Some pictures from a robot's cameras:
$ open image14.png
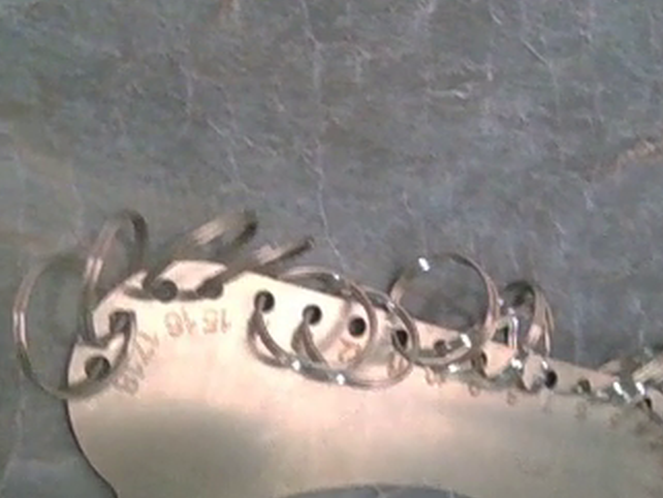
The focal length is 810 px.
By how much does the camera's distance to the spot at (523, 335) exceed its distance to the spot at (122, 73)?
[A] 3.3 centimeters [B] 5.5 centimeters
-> A
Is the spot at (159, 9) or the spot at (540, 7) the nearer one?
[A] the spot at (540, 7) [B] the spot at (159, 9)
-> B
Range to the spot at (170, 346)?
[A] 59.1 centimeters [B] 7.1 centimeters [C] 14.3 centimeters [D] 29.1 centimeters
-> C
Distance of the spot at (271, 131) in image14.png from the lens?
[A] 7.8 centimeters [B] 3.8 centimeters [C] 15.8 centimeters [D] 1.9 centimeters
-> C
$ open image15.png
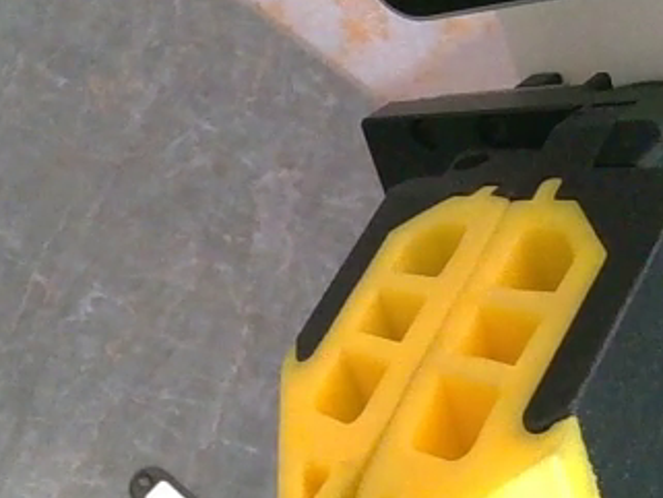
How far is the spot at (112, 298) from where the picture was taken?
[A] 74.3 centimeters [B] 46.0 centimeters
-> B
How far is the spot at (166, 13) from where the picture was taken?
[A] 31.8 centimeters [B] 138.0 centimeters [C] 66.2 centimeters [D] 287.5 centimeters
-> C
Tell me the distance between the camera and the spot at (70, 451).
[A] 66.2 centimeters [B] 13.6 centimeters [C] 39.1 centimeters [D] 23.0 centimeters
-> C
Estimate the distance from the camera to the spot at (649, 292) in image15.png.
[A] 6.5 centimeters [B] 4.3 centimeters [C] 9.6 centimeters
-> C
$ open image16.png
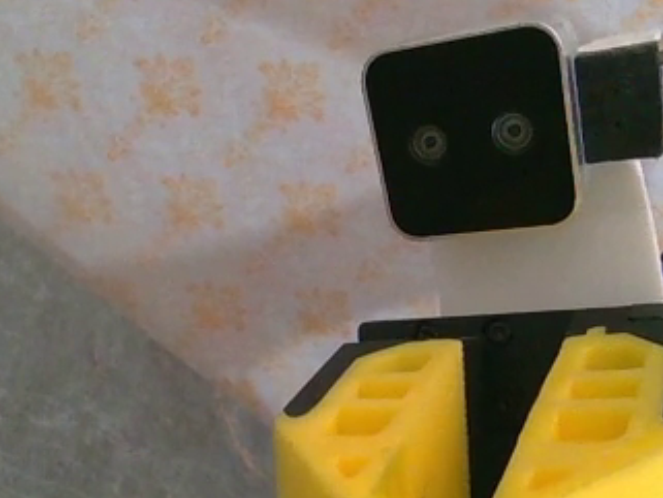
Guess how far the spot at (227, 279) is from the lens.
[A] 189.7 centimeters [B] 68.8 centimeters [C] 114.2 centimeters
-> B
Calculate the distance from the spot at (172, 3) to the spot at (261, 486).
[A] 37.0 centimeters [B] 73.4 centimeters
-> A
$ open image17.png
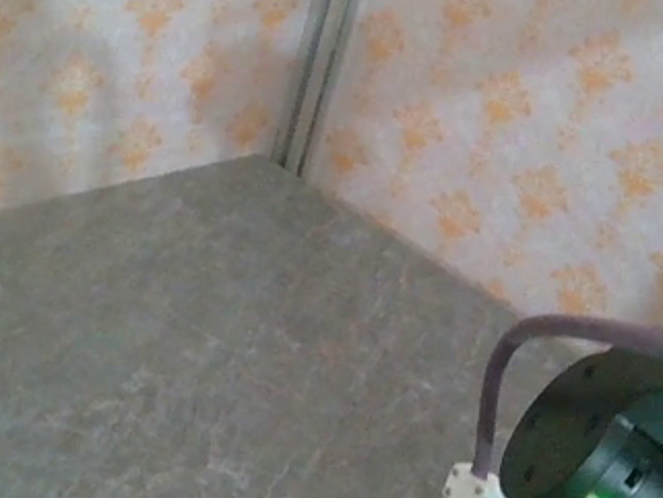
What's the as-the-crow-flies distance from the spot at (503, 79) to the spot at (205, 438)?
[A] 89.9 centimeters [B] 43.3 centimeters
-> B
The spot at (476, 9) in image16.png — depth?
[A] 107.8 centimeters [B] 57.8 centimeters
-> B
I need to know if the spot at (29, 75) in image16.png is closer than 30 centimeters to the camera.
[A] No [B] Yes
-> A
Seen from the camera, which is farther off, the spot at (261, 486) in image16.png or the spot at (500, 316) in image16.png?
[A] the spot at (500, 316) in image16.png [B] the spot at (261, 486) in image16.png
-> B
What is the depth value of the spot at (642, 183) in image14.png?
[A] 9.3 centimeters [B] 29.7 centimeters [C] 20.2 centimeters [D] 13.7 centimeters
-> C
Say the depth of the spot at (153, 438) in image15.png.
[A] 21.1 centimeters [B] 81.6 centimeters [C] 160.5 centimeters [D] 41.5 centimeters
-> D
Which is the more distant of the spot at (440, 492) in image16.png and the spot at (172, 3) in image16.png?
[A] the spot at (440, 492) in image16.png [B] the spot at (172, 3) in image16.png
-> B
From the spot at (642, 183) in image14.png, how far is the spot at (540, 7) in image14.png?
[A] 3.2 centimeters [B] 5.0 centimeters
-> B
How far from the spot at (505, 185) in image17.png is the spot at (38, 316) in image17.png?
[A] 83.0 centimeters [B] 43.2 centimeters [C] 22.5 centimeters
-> B
